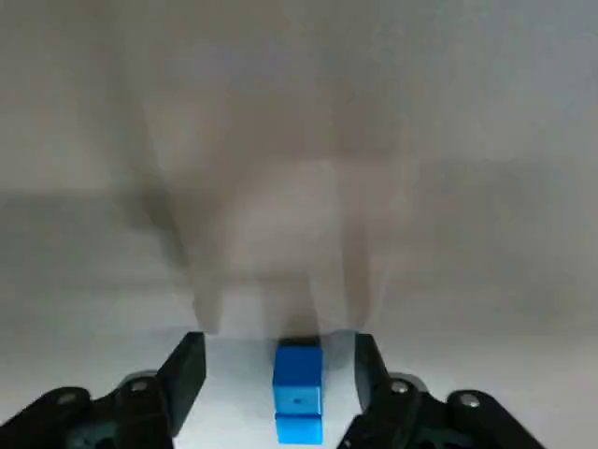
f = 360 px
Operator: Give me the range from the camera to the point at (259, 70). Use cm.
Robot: around 10.8 cm
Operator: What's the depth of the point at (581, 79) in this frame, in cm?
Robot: around 10.5 cm
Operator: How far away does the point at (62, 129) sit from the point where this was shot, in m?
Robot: around 0.119 m
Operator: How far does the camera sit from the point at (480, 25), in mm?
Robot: around 100 mm
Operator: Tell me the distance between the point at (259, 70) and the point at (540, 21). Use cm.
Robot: around 8.0 cm
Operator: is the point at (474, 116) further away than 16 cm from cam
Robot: no
